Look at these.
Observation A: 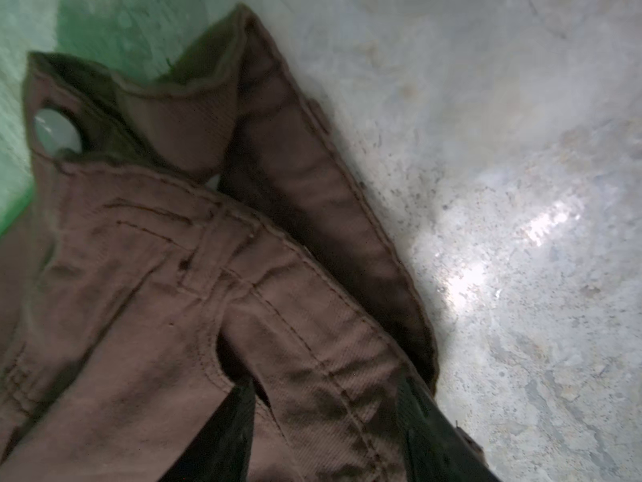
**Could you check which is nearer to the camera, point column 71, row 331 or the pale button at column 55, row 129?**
the pale button at column 55, row 129

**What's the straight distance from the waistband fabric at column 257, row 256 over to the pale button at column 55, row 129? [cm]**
around 8.0 cm

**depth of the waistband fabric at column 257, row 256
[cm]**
around 11.0 cm

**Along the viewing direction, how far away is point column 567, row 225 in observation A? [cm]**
around 9.6 cm

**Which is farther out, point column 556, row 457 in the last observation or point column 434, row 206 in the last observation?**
point column 556, row 457 in the last observation

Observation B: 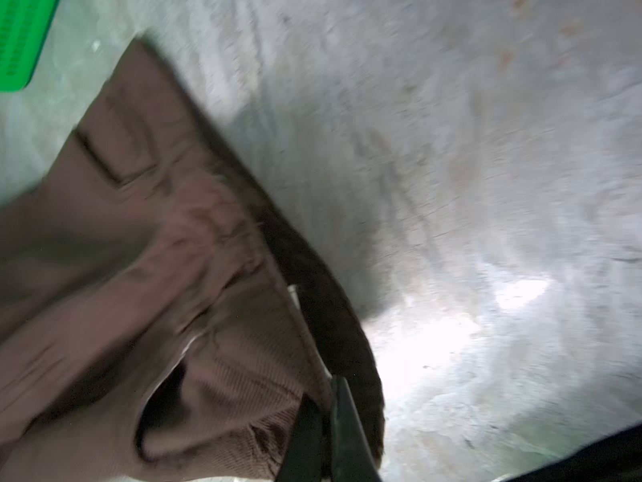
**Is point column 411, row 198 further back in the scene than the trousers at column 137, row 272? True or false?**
false

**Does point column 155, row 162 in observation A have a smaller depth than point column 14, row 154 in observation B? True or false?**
true

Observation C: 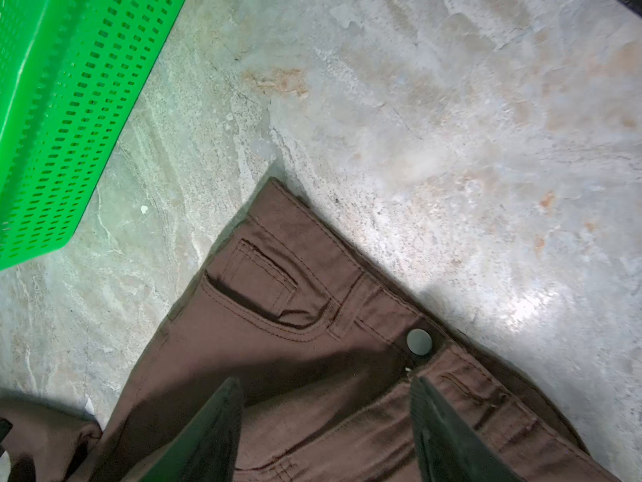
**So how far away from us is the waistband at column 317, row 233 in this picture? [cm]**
around 20.7 cm

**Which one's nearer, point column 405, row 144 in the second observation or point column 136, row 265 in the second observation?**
point column 405, row 144 in the second observation

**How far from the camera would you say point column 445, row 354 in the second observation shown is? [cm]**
around 17.9 cm

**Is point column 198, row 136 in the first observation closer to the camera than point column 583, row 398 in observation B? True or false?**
true

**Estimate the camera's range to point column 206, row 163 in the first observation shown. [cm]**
around 9.6 cm

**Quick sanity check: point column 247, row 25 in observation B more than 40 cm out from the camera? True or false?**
false

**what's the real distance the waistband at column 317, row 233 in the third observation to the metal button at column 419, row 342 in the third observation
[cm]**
around 10.3 cm

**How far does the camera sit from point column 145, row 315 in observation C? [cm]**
around 28.3 cm

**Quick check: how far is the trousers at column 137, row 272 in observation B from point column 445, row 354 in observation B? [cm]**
around 22.8 cm

